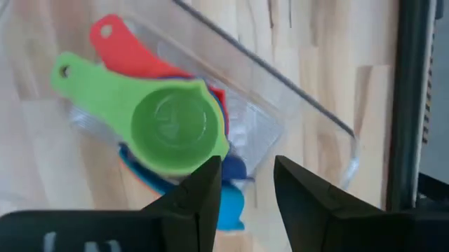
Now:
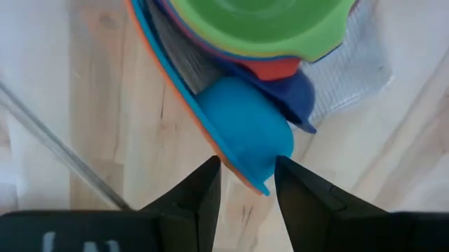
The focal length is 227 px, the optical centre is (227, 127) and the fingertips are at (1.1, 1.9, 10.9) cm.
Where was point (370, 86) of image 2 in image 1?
[275, 137]
